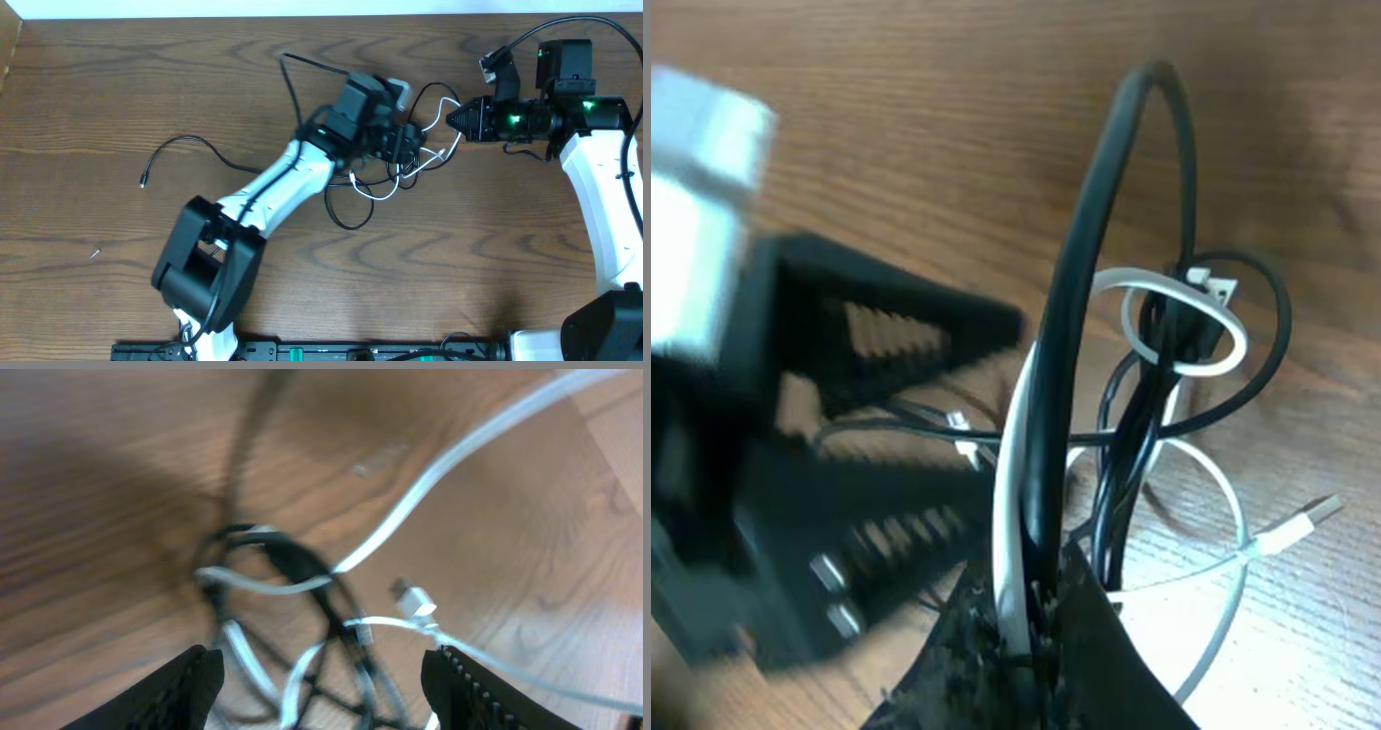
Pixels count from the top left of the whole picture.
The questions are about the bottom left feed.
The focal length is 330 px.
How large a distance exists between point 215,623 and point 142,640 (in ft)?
0.14

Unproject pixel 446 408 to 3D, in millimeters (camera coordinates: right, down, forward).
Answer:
(150, -174, 397)

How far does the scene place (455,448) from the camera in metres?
0.38

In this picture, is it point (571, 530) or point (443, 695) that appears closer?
point (443, 695)

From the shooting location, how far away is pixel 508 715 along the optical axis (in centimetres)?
6.1

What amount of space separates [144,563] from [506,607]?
0.34 meters

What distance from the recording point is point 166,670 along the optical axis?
7.6 cm

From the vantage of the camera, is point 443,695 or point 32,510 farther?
point 32,510

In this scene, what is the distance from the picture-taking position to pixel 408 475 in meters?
0.33

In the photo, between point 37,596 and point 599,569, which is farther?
point 599,569

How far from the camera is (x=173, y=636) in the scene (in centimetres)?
19.3

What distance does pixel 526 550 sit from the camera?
39.5 cm

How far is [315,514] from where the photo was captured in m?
0.27

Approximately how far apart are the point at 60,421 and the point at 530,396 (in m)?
0.62

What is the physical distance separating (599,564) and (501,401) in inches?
10.98

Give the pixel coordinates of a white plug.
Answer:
(412, 598)

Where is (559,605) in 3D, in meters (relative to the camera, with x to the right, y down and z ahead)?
(0.289, 0.068, 0.397)

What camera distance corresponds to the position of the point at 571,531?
1.520 feet

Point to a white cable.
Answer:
[441,469]
